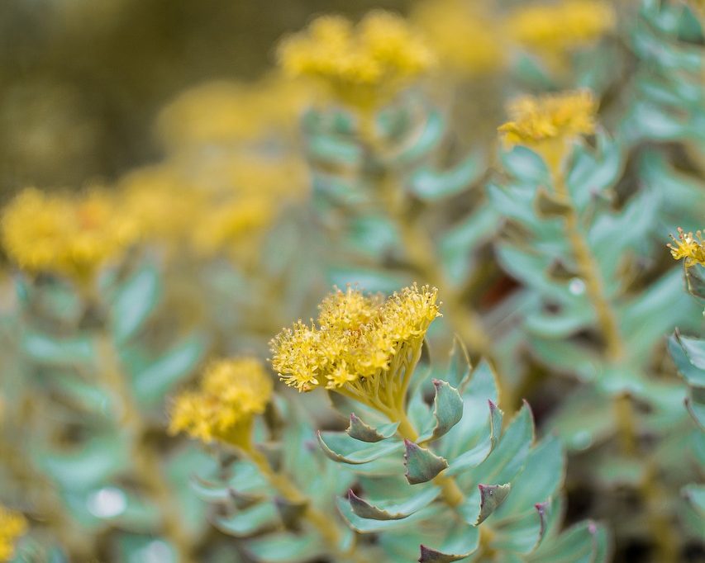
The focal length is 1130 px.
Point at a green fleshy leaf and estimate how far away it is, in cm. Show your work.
Pixel: (385, 523)
Opposite edges: (345, 518), (442, 511)
Apparent size = sqrt((442 - 345)**2 + (518 - 511)**2) = 97 px
Physical size ~ 2.0 cm
Depth = focal length * physical size / apparent size = 1130 * 2.0 / 97 = 23.3 cm
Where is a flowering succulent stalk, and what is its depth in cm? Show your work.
Pixel: (364, 352)
Opposite edges: (299, 321), (461, 493)
Apparent size = sqrt((461 - 299)**2 + (493 - 321)**2) = 236 px
Physical size ~ 4.8 cm
Depth = focal length * physical size / apparent size = 1130 * 4.8 / 236 = 23.0 cm
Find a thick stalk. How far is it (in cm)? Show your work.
Pixel: (450, 292)
Opposite edges: (382, 182), (514, 409)
Apparent size = sqrt((514 - 382)**2 + (409 - 182)**2) = 263 px
Physical size ~ 7.5 cm
Depth = focal length * physical size / apparent size = 1130 * 7.5 / 263 = 32.2 cm
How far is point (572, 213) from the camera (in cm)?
27.1
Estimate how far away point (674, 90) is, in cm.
29.8
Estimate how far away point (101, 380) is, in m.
0.34
